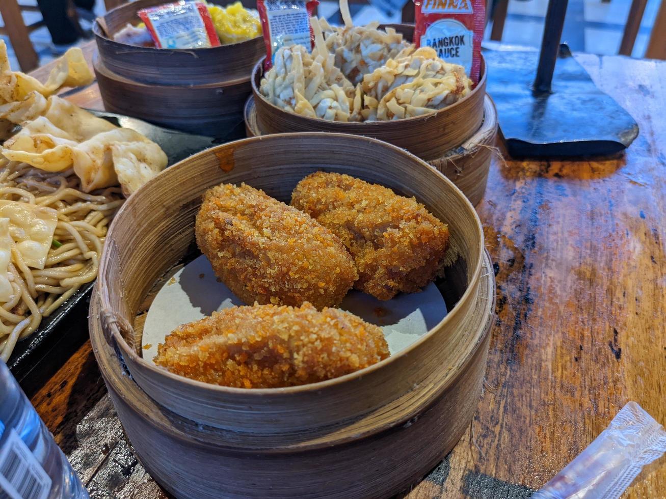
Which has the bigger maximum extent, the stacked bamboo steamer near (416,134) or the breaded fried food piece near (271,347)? The stacked bamboo steamer.
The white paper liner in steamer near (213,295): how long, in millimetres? 137 millimeters.
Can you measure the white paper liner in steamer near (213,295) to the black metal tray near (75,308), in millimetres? 66 millimeters.
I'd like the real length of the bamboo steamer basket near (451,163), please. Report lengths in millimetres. 141 millimeters.
